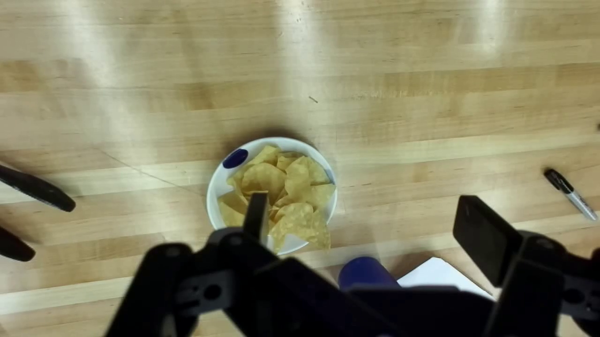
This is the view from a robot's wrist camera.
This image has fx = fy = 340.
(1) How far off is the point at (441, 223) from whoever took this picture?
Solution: about 44.4 centimetres
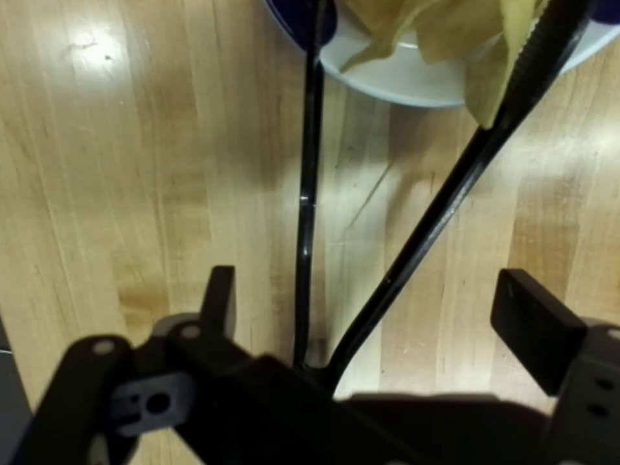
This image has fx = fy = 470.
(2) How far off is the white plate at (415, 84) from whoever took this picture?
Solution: about 15.9 centimetres
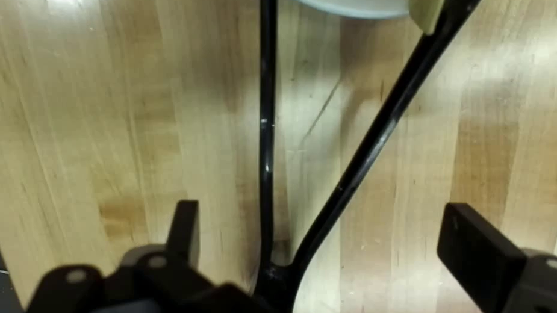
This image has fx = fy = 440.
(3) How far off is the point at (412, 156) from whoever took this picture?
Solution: about 21.4 centimetres
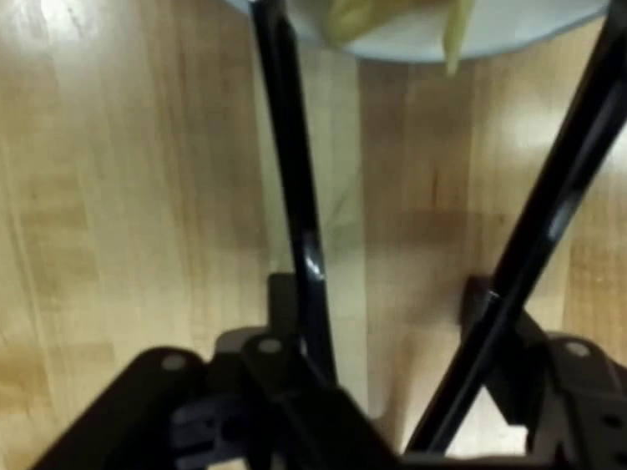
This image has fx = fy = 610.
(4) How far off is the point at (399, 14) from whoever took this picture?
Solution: about 11.9 centimetres
